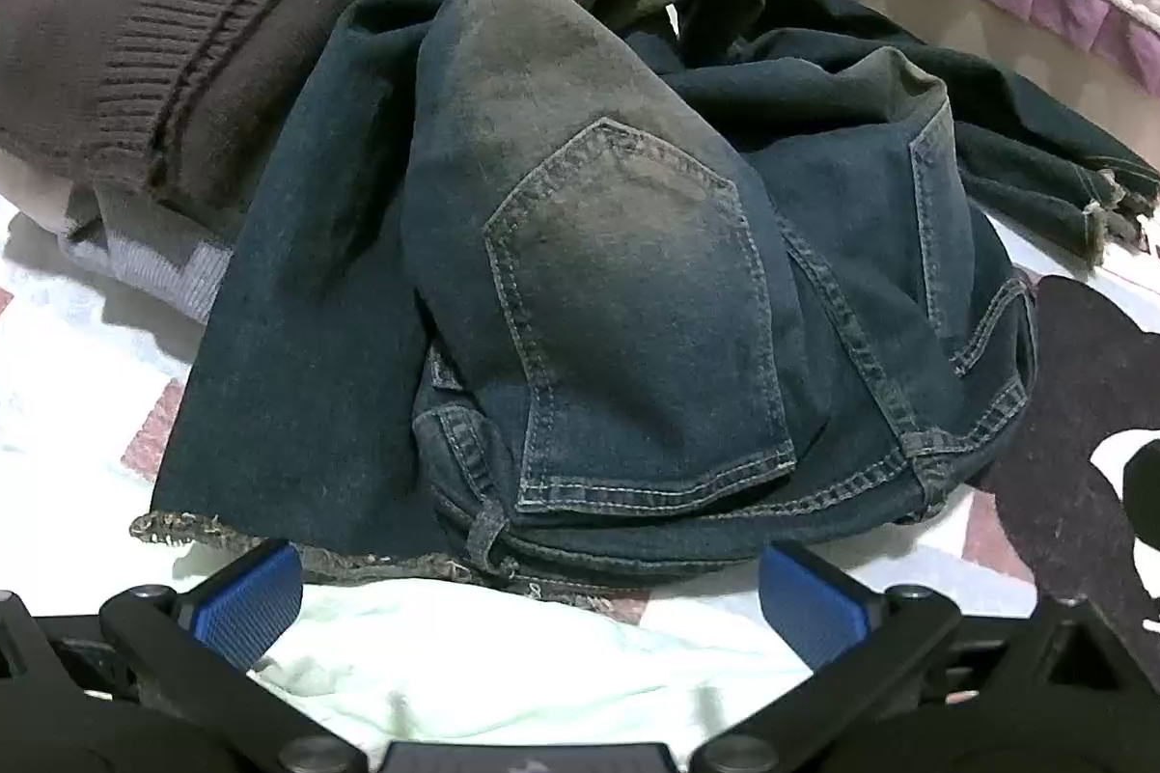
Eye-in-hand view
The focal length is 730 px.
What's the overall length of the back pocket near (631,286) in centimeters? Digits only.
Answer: 15
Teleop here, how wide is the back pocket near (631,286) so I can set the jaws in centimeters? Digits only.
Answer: 10
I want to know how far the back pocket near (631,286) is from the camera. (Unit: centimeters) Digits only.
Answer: 26
